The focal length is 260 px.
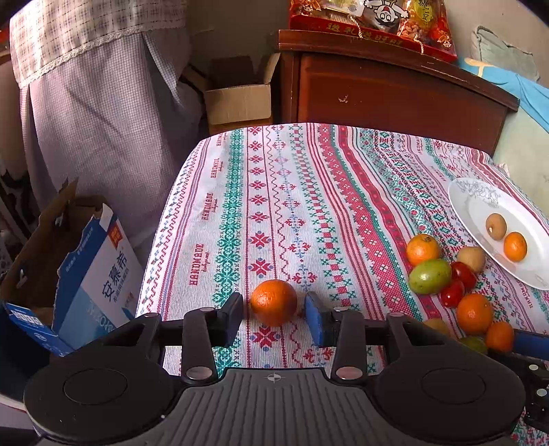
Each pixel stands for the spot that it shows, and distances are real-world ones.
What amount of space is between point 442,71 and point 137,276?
2.196 feet

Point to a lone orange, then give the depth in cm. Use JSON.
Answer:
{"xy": [273, 302], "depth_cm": 15.0}

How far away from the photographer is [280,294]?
153mm

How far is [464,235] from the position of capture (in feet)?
0.765

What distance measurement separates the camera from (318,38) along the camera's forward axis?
0.258 m

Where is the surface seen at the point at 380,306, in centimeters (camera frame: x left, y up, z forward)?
(-7.9, -5.2, 17.7)

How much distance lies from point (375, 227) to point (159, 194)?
1.300 ft

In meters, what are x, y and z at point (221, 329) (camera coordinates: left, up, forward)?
(0.022, -0.038, 0.098)

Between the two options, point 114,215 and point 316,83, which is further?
point 114,215

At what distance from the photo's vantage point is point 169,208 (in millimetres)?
256

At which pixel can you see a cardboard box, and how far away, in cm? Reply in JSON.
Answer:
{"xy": [237, 100], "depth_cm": 44.0}

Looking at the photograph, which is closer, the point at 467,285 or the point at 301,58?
the point at 467,285

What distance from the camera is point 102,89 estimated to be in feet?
0.967

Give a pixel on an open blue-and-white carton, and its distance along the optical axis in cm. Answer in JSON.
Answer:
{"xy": [86, 285], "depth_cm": 29.8}

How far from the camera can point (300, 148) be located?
0.343 metres

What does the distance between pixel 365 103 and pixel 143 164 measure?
0.391m

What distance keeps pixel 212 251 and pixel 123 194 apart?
33.1 cm

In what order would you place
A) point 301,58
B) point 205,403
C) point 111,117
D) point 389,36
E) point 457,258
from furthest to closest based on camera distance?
point 389,36 → point 111,117 → point 301,58 → point 457,258 → point 205,403

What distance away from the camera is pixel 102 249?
34.6cm

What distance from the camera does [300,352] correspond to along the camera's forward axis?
5.93 inches
